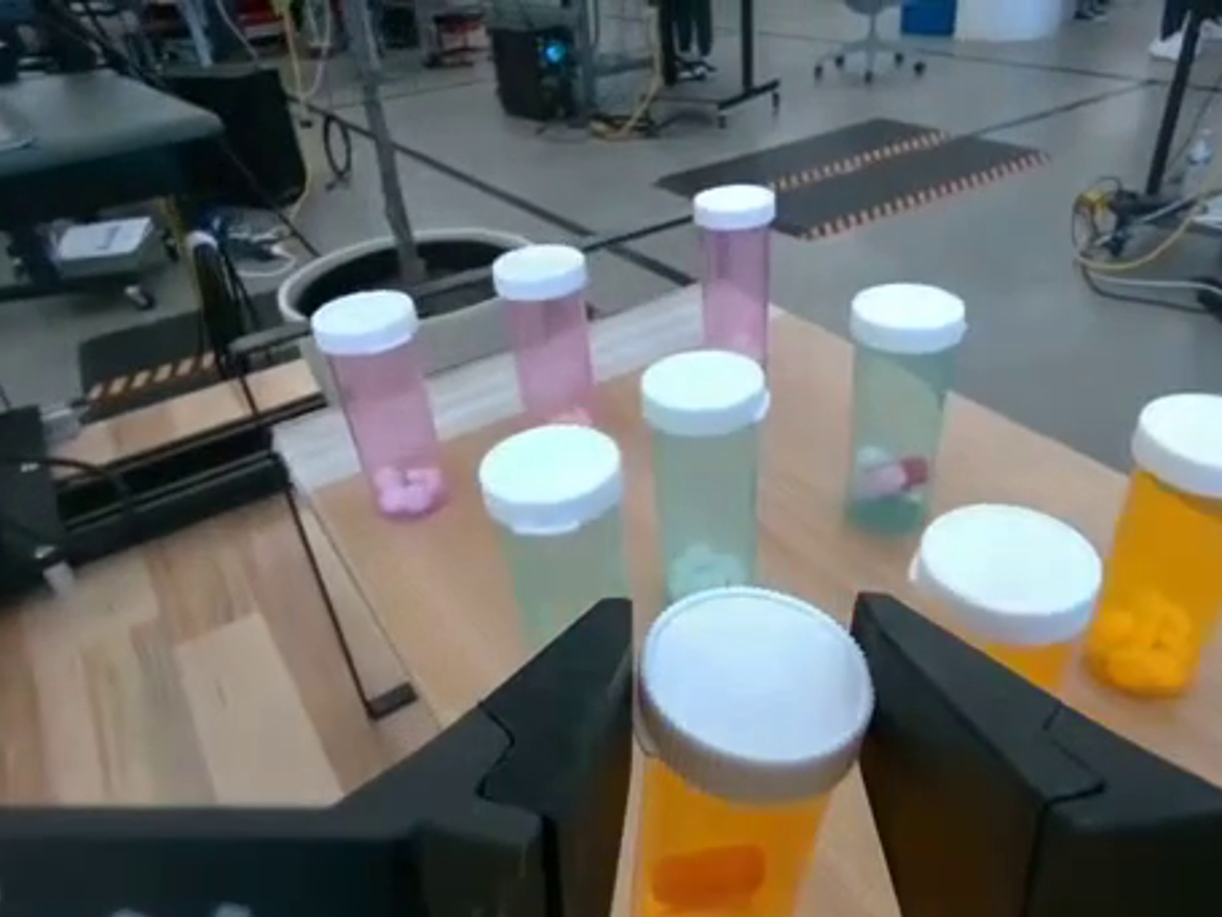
(1) Which way does the orange medicine bottle @ [1217, 451] travel if it's shoved inward, toward the photo's middle, left or right?
Solution: left
(2) If this image were a map with north pointing up, which of the orange medicine bottle @ [1217, 451] or the white cap @ [754, 671] would lie further north?
Solution: the orange medicine bottle
(3) If the only one of the white cap @ [754, 671] and the orange medicine bottle @ [1217, 451] left unmoved is the one nearest the lens, is the white cap @ [754, 671] left unmoved?
Solution: yes
(4) Would the white cap @ [754, 671] need a longer hook than the orange medicine bottle @ [1217, 451] to pull it in to the camera?
Solution: no
(5) To wedge a folded napkin into the gap between the orange medicine bottle @ [1217, 451] and the white cap @ [754, 671], which side of the orange medicine bottle @ [1217, 451] should it go against, from the camera's view: left or right?
Solution: left
(6) If pixel rows were numbered from the bottom of the photo upward, which of the orange medicine bottle @ [1217, 451] or the white cap @ [754, 671] would sit on a higher-numbered row?
Solution: the orange medicine bottle
